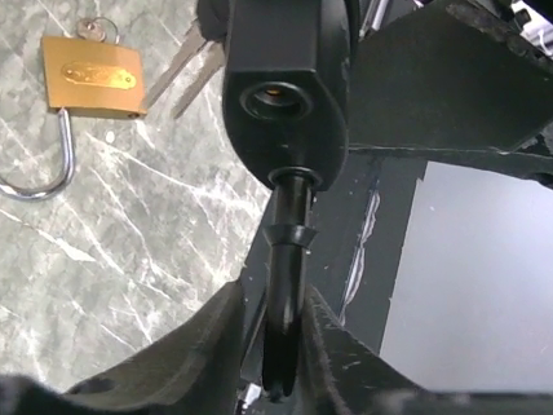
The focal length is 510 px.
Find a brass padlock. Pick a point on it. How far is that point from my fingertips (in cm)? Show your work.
Where the fingertips would meet: pixel (270, 296), depth ≈ 14.9 cm
Brass padlock: pixel (92, 76), depth ≈ 34.3 cm
Ahead = object depth - fingertip depth = 34.3 - 14.9 = 19.4 cm
Right of the fingertips ≈ -12.9 cm
Down from the fingertips ≈ -12.6 cm
Straight-line distance = sqrt(ahead^2 + right^2 + down^2) = sqrt(19.4^2 + (-12.9)^2 + (-12.6)^2) = 26.5 cm
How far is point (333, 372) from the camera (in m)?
0.084
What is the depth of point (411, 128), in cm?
13.6
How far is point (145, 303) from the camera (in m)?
0.349
